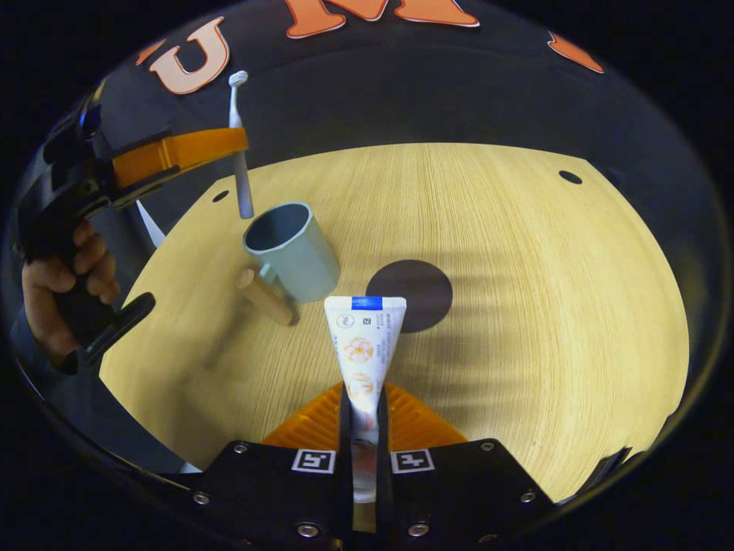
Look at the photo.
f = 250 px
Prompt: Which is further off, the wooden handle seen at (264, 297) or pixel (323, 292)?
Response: The farther one is pixel (323, 292).

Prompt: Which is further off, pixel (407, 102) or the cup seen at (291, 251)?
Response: The farther one is pixel (407, 102).

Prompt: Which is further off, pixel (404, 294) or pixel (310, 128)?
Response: The farther one is pixel (310, 128).

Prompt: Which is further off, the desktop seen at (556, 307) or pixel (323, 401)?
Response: The farther one is the desktop seen at (556, 307).

